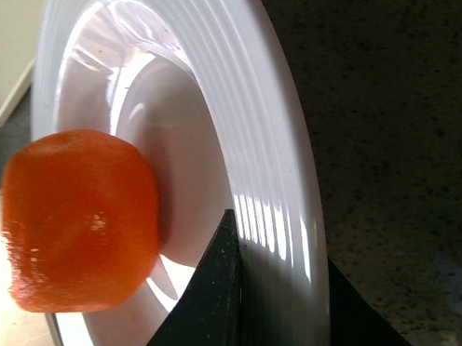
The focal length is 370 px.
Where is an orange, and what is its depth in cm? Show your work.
Position in the image: (79, 188)
Edges: (79, 129), (79, 311)
Size in the image = 311 − 129 = 182 px
Actual size ≈ 6.8 cm
Depth = focal length × actual size ÷ size in the image = 370 × 6.8 ÷ 182 = 13.8 cm
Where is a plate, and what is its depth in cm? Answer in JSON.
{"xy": [160, 55], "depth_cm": 14.2}
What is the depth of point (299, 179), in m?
0.062
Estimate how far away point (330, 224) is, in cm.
12.8
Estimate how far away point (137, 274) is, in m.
0.142
